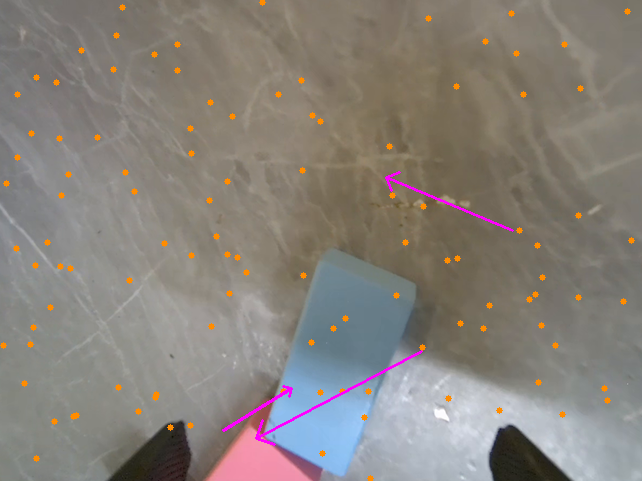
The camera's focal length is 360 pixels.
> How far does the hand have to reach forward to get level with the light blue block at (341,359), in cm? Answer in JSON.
{"answer_cm": 2}
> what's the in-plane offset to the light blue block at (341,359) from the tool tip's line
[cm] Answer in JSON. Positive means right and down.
{"right_cm": 0, "down_cm": -1}
